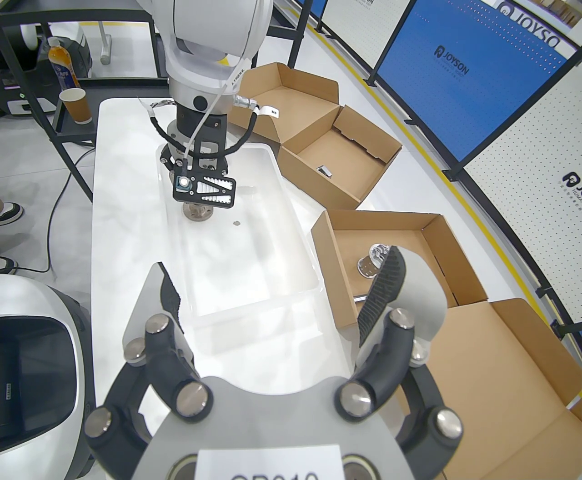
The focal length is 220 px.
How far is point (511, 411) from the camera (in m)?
0.259
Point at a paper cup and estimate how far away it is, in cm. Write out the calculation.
Pixel: (73, 99)
Edge pixels: (70, 88), (80, 124)
Size in pixels = sqrt((80 - 70)^2 + (124 - 88)^2) = 37 px
Real size: about 11.6 cm
Depth = focal length * real size / size in pixels = 220 * 11.6 / 37 = 69.0 cm
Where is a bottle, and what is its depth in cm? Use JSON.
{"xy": [61, 62], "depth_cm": 64.2}
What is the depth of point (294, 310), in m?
0.363
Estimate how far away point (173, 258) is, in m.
0.348
